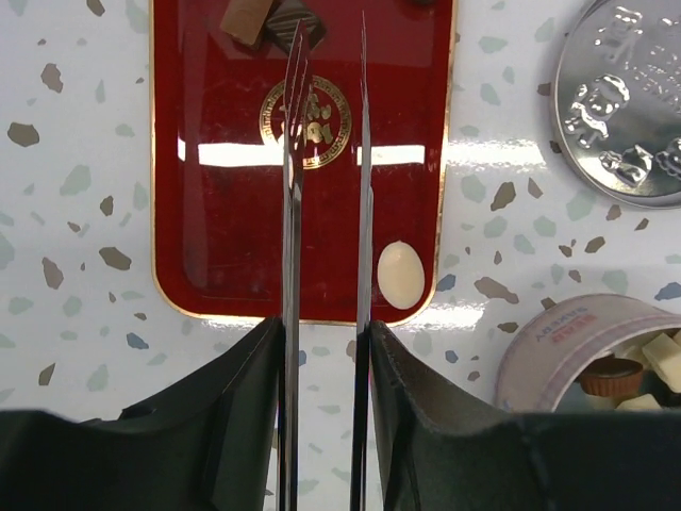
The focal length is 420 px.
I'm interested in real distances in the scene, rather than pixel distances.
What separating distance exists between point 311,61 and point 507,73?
11.8cm

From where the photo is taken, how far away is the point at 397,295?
0.246 m

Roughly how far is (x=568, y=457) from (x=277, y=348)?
107 millimetres

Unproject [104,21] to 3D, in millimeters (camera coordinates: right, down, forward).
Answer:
(-144, -140, 243)

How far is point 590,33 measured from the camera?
24.3 cm

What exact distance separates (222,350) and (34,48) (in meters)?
0.215

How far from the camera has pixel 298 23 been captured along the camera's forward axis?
227mm

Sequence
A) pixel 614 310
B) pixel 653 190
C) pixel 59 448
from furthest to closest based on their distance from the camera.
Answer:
pixel 653 190
pixel 614 310
pixel 59 448

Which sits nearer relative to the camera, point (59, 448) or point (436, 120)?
point (59, 448)

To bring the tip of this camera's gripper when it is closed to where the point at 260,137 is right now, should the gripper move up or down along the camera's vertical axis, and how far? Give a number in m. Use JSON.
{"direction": "up", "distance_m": 0.098}

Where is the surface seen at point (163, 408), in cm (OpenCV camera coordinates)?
(-3.3, 2.7, 7.3)

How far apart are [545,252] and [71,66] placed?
313 mm

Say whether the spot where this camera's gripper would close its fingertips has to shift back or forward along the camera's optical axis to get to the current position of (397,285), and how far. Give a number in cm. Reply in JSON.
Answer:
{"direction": "forward", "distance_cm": 9.7}

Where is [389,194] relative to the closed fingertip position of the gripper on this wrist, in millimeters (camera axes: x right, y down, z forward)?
(34, -64, 108)

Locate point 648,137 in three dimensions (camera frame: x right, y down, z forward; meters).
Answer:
(0.185, -0.074, 0.252)

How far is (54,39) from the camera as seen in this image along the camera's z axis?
244 mm

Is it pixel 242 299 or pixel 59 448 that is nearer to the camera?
pixel 59 448

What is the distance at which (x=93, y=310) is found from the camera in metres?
0.267

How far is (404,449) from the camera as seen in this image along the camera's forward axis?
0.064 metres

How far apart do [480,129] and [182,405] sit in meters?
0.235

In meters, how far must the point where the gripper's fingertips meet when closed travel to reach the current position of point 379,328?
0.026

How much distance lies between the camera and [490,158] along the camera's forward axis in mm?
255

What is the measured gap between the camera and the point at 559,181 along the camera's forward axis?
0.258m

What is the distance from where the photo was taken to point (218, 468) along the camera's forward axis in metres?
0.070

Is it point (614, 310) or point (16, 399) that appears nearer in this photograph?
point (614, 310)

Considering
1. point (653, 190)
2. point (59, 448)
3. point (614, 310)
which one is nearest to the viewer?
point (59, 448)

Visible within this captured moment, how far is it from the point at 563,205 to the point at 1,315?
1.207 feet
